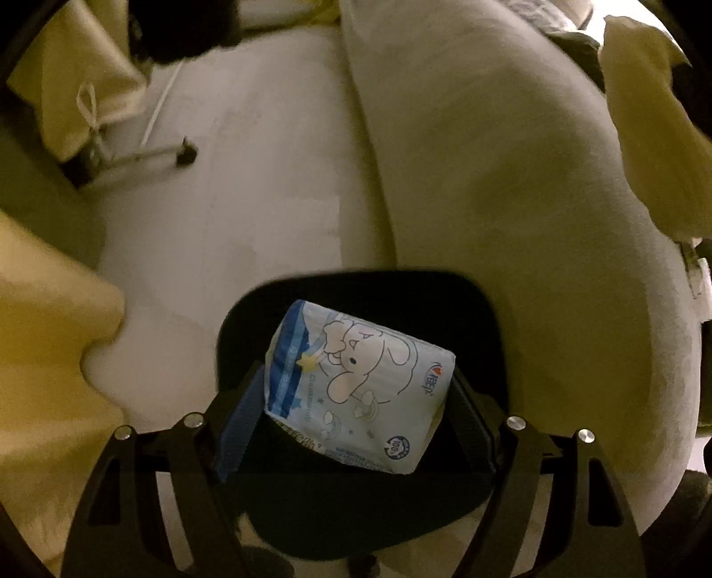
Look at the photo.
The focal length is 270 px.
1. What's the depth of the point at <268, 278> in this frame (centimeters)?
Looks like 44.7 cm.
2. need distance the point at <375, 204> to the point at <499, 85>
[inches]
Somewhere around 13.9 in.
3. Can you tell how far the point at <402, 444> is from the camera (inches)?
3.8 in, roughly.
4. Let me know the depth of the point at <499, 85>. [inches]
Depth: 7.5 in.
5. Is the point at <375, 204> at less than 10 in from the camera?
No.
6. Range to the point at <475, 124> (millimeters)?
That's 233 mm.
